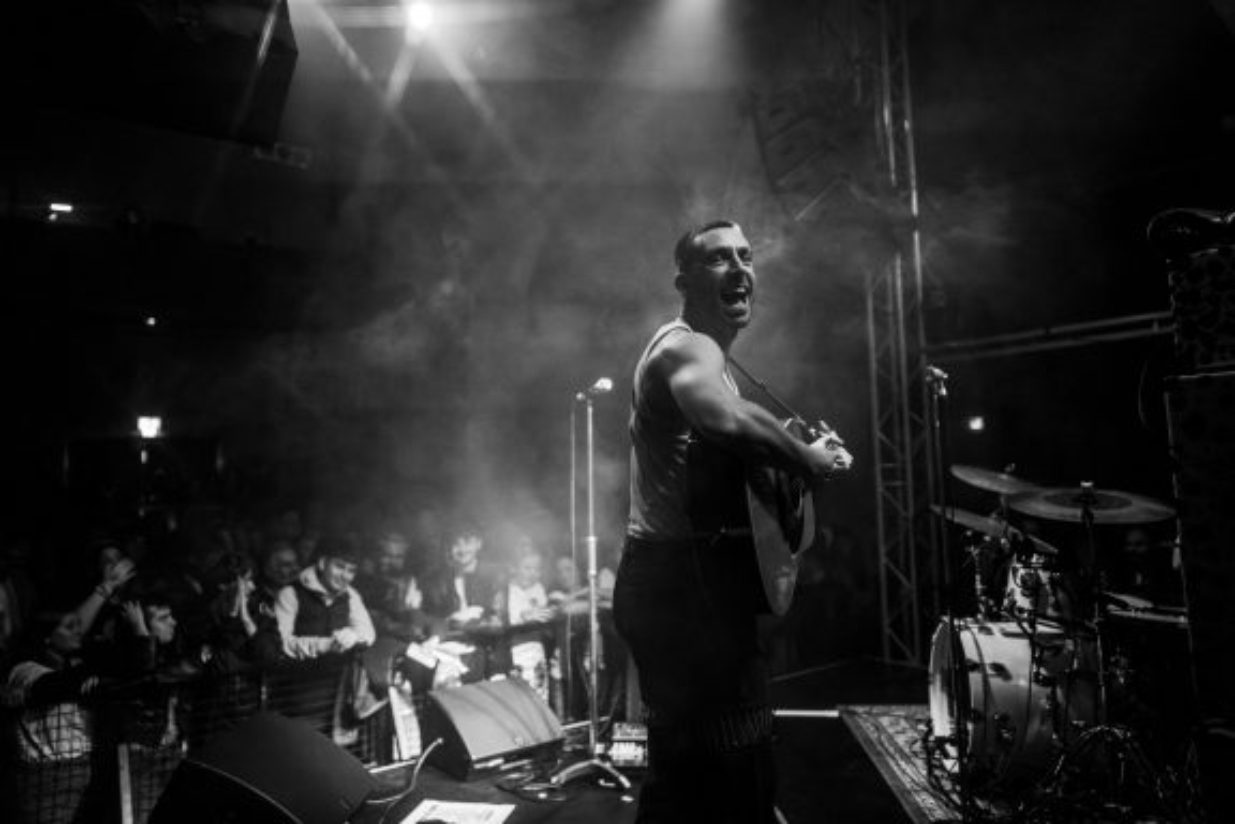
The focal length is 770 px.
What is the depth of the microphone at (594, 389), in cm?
450.2
